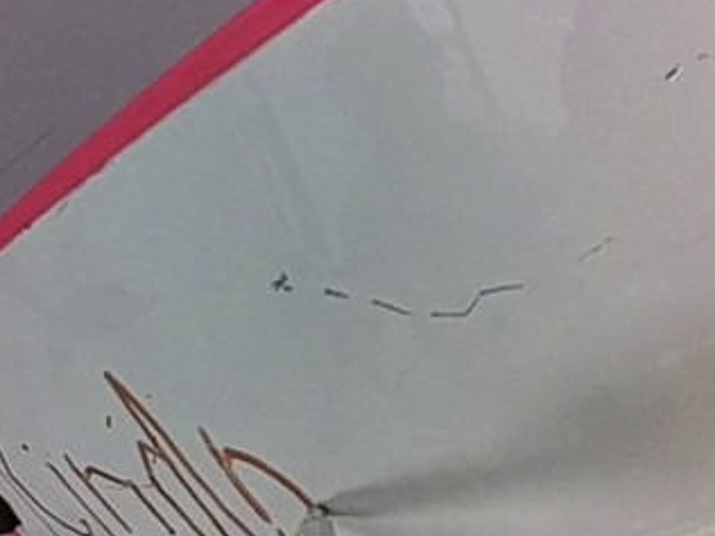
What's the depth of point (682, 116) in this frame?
9.2 cm
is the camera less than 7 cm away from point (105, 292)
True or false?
False
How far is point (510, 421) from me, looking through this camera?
12.9 cm
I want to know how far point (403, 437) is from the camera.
14.2 cm
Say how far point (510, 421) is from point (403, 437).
2.2 cm
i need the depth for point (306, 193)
12.1 cm
